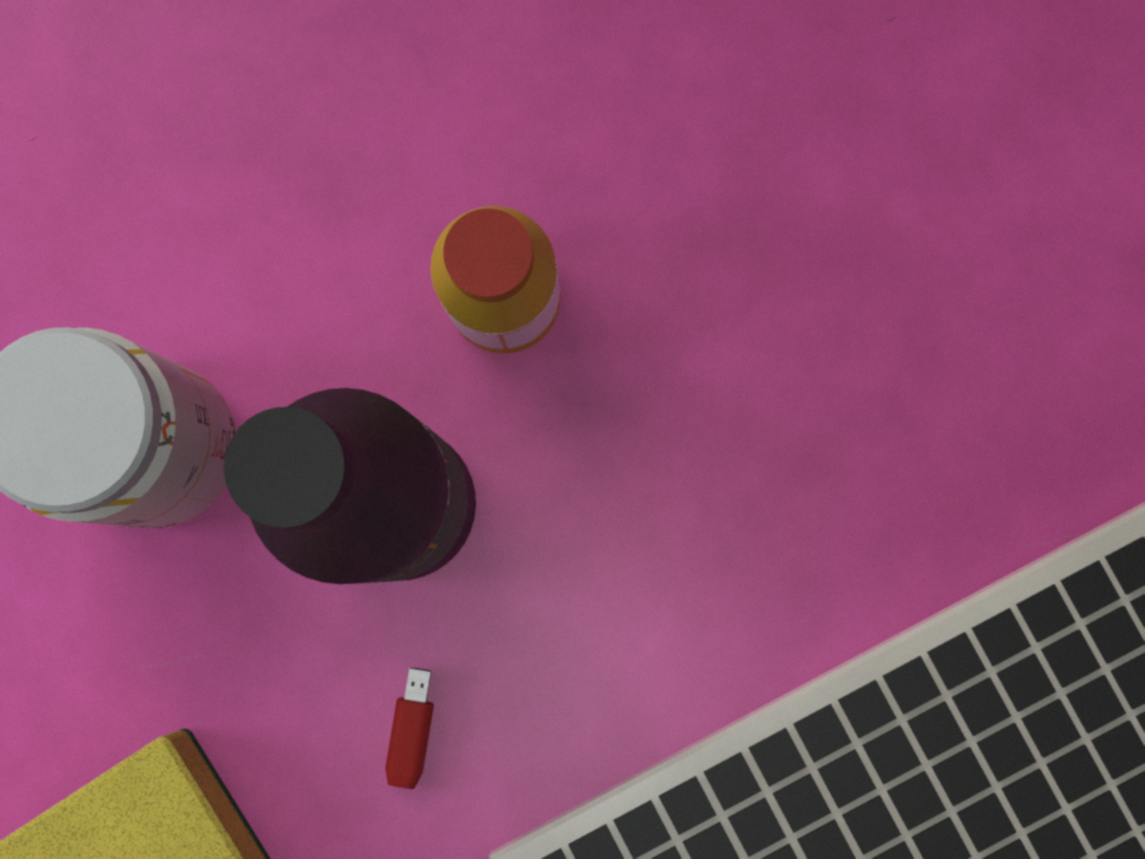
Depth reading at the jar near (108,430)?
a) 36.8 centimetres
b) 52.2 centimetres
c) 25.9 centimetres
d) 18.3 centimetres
b
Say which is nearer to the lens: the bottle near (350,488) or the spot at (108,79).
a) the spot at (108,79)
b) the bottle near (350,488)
b
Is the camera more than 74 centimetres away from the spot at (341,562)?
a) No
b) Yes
a
